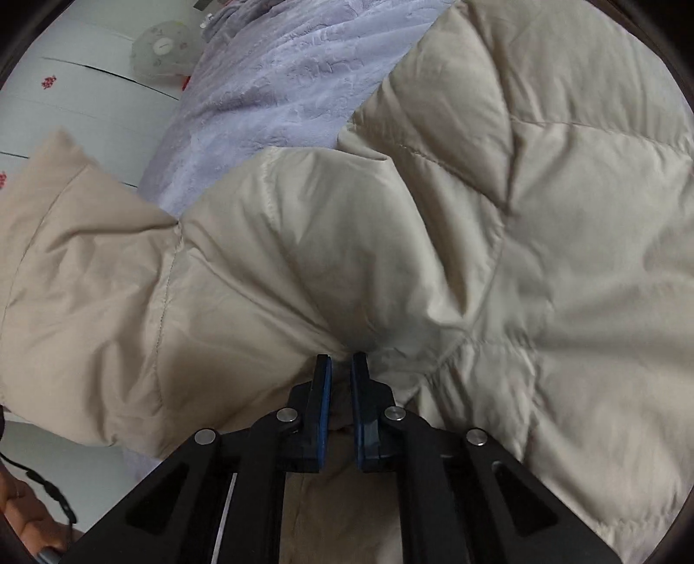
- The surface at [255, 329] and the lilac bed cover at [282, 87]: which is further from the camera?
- Farther: the lilac bed cover at [282, 87]
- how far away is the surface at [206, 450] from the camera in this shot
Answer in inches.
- That's 2 inches.
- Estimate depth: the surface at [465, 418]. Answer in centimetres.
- That's 8 centimetres.
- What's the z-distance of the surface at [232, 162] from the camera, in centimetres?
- About 19 centimetres from the camera.
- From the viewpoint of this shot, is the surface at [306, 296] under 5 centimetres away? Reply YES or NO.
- NO
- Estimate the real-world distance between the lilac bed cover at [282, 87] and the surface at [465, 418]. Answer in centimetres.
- Just about 25 centimetres.
